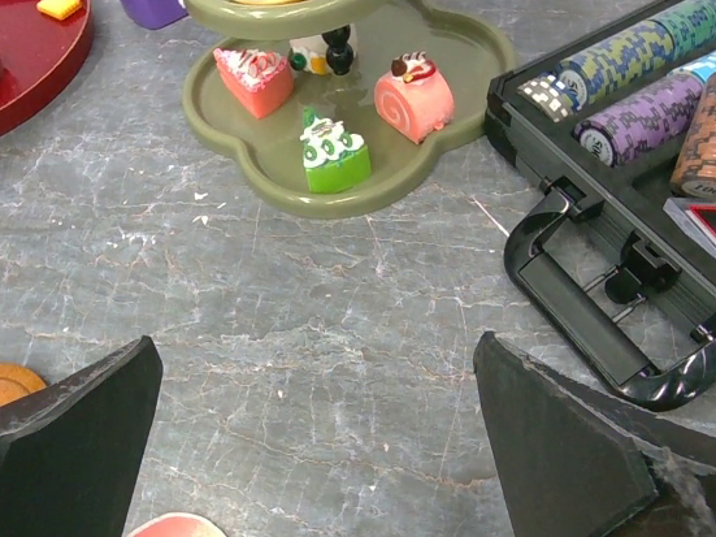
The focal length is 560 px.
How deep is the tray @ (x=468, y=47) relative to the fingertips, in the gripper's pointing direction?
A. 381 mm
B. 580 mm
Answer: A. 381 mm
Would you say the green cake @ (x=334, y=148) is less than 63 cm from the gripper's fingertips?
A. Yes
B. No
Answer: A. Yes
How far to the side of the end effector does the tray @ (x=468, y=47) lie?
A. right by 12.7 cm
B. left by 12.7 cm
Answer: A. right by 12.7 cm
